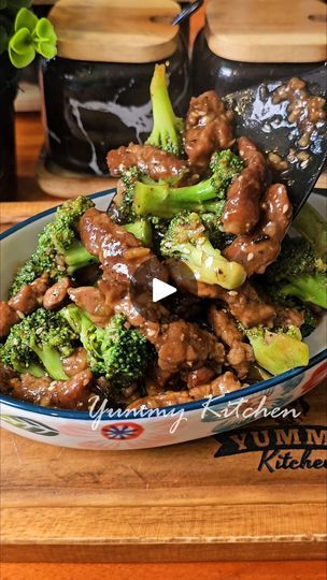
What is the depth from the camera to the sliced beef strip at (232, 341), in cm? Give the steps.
Edge pixels: (213, 305), (246, 377)
True size across the line of sight ≈ 3.8 cm
Size in pixels = √((246 - 213)² + (377 - 305)²) = 79 px
Focal length ≈ 690 px
Depth = focal length · true size / size in pixels = 690 · 3.8 / 79 = 33.2 cm
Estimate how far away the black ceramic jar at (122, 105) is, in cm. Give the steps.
Edge pixels: (42, 97), (189, 97)
True size across the line of sight ≈ 11.0 cm
Size in pixels = 189 - 42 = 147 px
Depth = focal length · true size / size in pixels = 690 · 11.0 / 147 = 51.6 cm
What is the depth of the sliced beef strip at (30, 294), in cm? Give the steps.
Edge pixels: (10, 307), (48, 275)
True size across the line of sight ≈ 2.6 cm
Size in pixels = √((48 - 10)² + (307 - 275)²) = 50 px
Depth = focal length · true size / size in pixels = 690 · 2.6 / 50 = 35.9 cm
